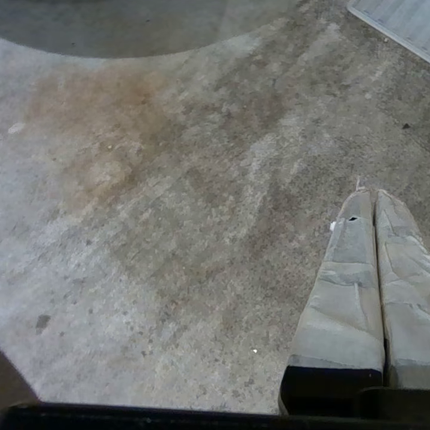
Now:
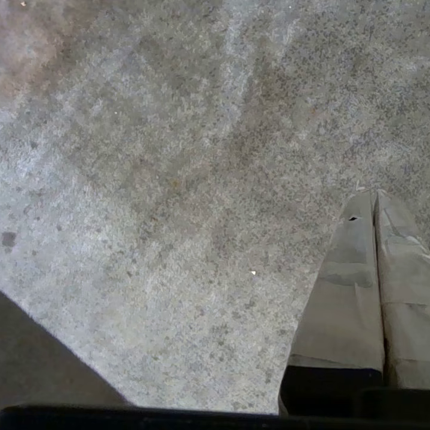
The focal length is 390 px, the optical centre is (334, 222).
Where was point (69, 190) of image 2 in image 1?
[108, 278]
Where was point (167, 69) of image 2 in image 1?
[204, 189]
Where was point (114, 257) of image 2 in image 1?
[133, 337]
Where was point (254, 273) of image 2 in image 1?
[255, 351]
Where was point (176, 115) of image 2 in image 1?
[206, 221]
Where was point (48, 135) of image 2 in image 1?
[102, 234]
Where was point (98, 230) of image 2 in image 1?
[125, 312]
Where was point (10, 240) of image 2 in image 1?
[44, 322]
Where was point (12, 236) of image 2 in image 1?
[47, 318]
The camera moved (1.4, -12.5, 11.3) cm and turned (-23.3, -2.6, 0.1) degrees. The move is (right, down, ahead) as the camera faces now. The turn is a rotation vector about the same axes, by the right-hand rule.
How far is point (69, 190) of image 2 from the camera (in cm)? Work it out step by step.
Same point in image 1: (108, 278)
Lens distortion: small
With the camera's turn undone = (108, 278) rotated by (23.3, 2.6, -0.1) degrees = (126, 118)
Parallax in y = 118 - 190 = -72 px
Pixels from centre = 118 - 222 = -104 px
Depth = (focal length × move down - pixels from centre × move ahead) / parallax = (390 × (-12.5) - (-104) × 11.3) / (-72) = (-4875 - (-1175.2)) / (-72) = -3699.8 / (-72) = 51.4 cm
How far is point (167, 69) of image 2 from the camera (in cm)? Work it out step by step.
Same point in image 1: (204, 189)
Lens distortion: small
With the camera's turn undone = (204, 189) rotated by (23.3, 2.6, -0.1) degrees = (208, 16)
Parallax in y = 16 - 69 = -53 px
Pixels from centre = 16 - 222 = -206 px
Depth = (focal length × move down - pixels from centre × move ahead) / parallax = (390 × (-12.5) - (-206) × 11.3) / (-53) = (-4875 - (-2327.8)) / (-53) = -2547.2 / (-53) = 48.1 cm
